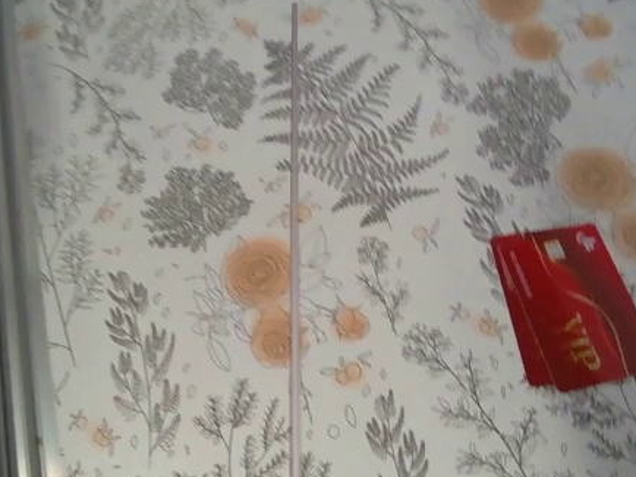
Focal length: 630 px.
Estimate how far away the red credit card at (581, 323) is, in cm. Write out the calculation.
True span ≈ 8.4 cm
Opposite edges: (555, 230), (598, 382)
Apparent span = √((598 - 555)² + (382 - 230)²) = 158 px
Distance = focal length · true span / apparent span = 630 · 8.4 / 158 = 33.5 cm
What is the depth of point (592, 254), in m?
0.331
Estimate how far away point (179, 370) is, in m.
0.326
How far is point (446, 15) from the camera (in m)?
0.410
